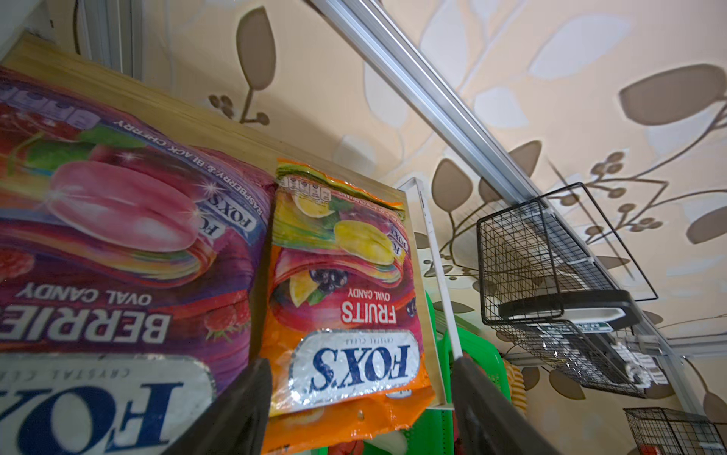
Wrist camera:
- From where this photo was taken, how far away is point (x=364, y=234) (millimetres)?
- I'd say 182 mm.
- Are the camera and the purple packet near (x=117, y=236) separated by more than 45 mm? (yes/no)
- Yes
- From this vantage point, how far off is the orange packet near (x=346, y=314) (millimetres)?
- Looks like 147 mm.
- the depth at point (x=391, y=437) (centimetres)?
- About 47.5 cm.
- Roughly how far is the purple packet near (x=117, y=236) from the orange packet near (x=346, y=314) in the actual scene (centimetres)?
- approx 11.0 cm
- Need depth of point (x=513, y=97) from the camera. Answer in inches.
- Somewhere near 10.8 in.
